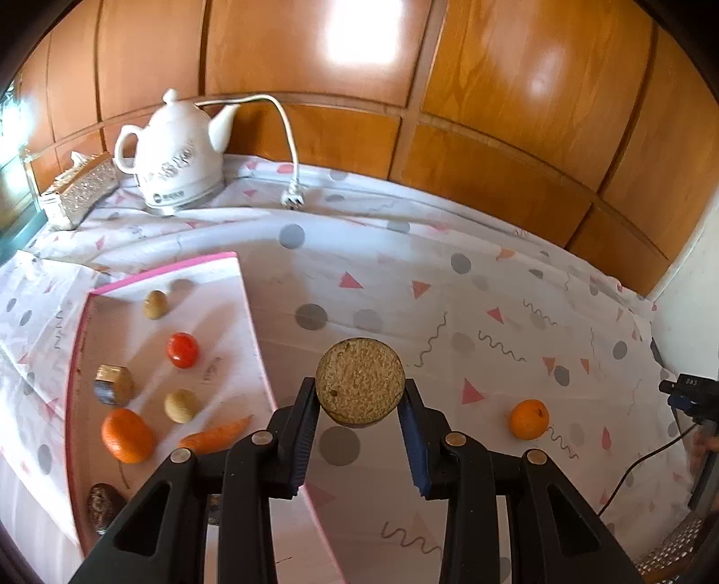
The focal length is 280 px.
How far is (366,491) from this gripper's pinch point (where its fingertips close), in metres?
0.10

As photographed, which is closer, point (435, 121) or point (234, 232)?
point (234, 232)

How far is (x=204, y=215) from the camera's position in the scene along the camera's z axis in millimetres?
326

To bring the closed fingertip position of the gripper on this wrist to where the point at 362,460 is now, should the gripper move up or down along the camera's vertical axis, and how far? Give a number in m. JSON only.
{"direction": "down", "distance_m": 0.074}

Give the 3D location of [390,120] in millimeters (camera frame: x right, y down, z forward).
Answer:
(52, -304, 357)

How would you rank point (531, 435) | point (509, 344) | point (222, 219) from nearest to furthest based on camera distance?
point (531, 435), point (509, 344), point (222, 219)

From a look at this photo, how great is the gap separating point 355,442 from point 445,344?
137 millimetres

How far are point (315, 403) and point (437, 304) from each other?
0.780 feet

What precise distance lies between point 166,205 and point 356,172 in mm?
323

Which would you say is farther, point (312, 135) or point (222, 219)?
point (312, 135)

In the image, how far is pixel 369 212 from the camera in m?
0.40

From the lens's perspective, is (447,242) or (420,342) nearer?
(420,342)

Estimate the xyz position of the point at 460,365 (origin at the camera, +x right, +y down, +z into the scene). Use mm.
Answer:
(102, 53, 257)

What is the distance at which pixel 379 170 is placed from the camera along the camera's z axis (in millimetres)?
426

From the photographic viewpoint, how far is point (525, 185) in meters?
0.38

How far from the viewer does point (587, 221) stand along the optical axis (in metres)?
0.39

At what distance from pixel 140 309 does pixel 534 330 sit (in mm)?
469

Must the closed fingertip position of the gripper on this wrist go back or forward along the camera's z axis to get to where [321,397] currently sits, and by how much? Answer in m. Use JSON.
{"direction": "back", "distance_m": 0.035}

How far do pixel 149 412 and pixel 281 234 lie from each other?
24.1 centimetres

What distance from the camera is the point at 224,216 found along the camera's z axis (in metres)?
0.32

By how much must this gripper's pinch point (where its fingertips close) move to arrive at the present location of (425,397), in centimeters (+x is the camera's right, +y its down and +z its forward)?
(6.0, 3.9, 9.7)

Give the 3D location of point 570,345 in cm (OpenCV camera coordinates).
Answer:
(30.4, 4.6, 30.7)

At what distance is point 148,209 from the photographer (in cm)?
34.4

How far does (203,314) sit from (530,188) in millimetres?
526

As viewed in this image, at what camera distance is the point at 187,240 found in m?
0.29

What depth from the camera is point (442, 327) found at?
0.28 meters

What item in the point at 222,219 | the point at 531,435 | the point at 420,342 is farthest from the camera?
the point at 222,219
